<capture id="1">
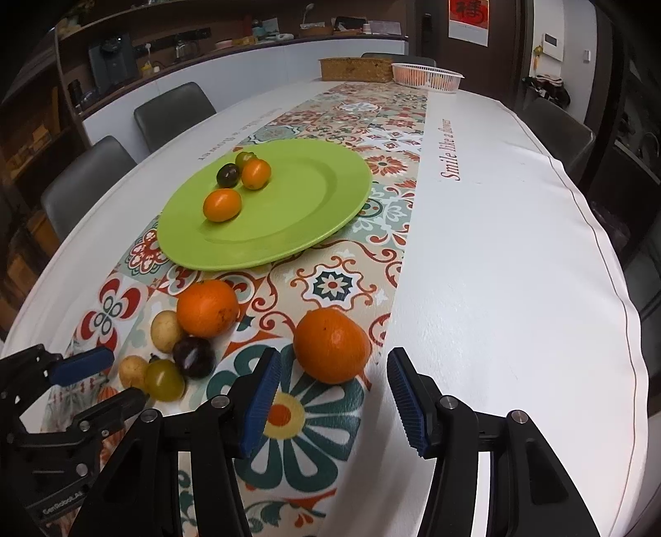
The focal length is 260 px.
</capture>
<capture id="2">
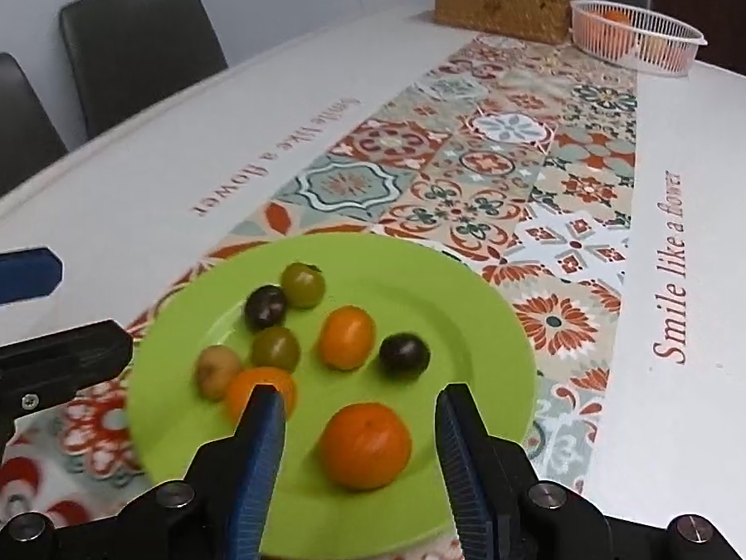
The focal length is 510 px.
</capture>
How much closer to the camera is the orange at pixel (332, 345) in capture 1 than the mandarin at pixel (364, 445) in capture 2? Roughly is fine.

10 cm.

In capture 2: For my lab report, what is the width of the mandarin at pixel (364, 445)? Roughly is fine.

4 cm.

